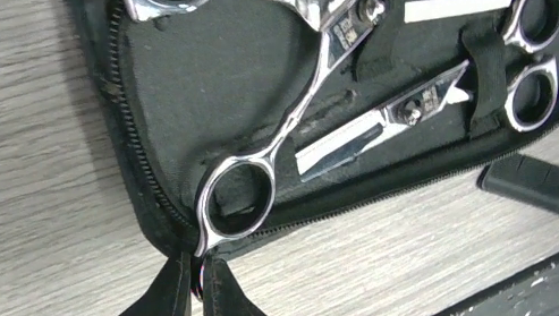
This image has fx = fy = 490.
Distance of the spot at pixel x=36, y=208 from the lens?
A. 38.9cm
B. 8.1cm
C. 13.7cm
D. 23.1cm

C

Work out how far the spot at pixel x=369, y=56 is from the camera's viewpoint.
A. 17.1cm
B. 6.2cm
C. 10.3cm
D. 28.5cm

A

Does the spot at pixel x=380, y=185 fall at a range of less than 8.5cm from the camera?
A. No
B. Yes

A

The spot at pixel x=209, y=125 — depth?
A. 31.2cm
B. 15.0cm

B

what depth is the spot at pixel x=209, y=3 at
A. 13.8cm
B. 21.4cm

A

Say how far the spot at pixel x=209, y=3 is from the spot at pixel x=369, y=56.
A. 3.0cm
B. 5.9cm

B

